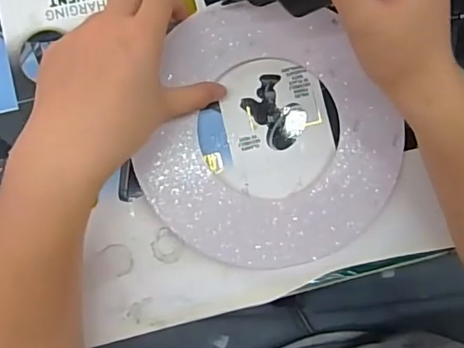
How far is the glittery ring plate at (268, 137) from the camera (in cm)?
37.2
